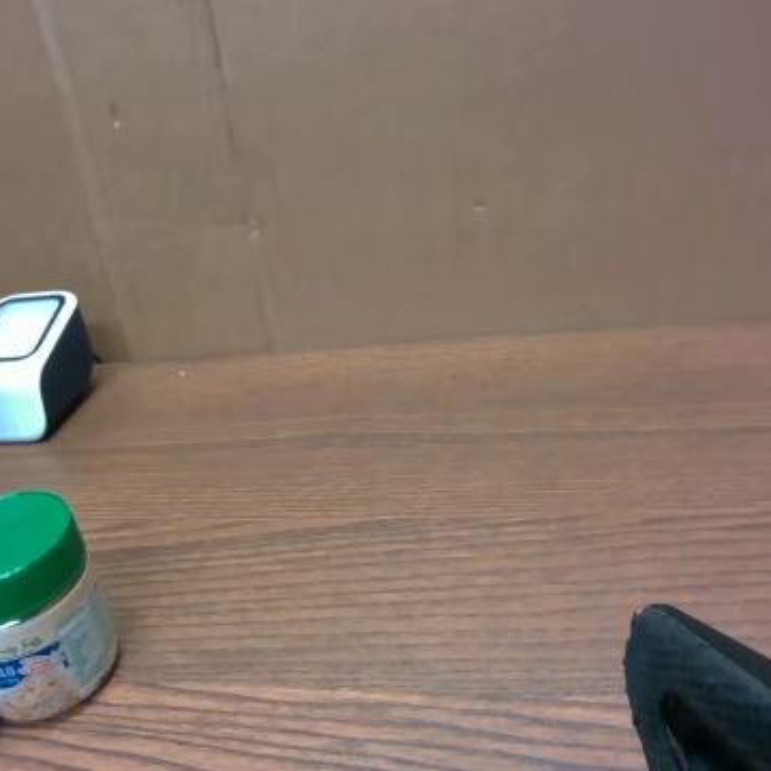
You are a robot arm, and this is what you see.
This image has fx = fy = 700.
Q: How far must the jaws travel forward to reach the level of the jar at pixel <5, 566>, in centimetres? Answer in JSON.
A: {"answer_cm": 15.4}
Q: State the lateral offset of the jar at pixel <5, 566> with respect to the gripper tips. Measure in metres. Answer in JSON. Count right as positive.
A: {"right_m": -0.120}
